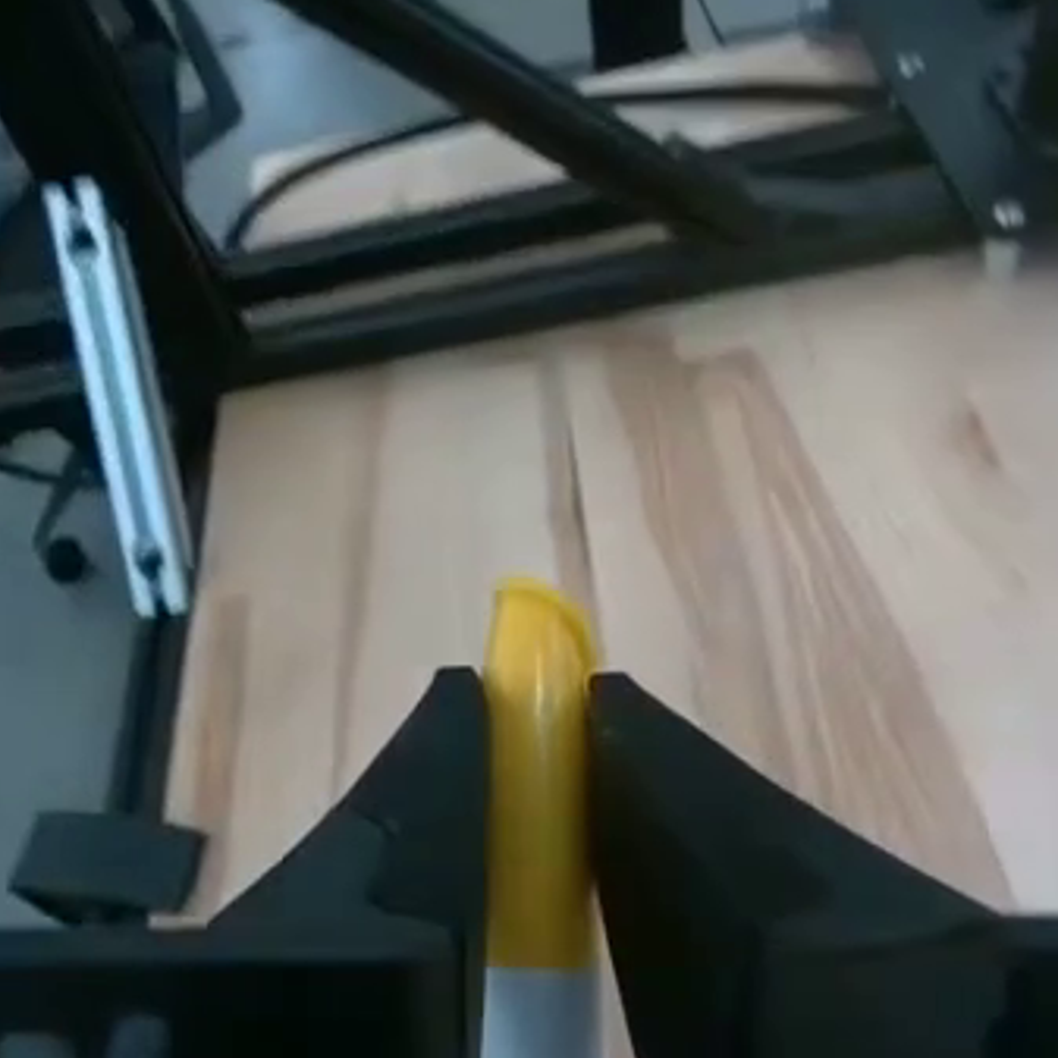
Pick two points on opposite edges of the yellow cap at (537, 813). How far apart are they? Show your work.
True size ≈ 3.8 cm
Opposite edges: (536, 965), (540, 585)
Size in the image = √((540 − 536)² + (965 − 585)²) = 380 px
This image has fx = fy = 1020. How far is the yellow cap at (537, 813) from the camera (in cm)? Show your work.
Depth = focal length × true size / size in the image = 1020 × 3.8 / 380 = 10.2 cm
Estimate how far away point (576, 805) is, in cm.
9.7
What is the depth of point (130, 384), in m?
0.360
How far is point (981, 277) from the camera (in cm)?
37.3
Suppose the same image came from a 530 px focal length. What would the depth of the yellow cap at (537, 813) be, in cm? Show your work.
Depth = focal length × true size / size in the image = 530 × 3.8 / 380 = 5.3 cm
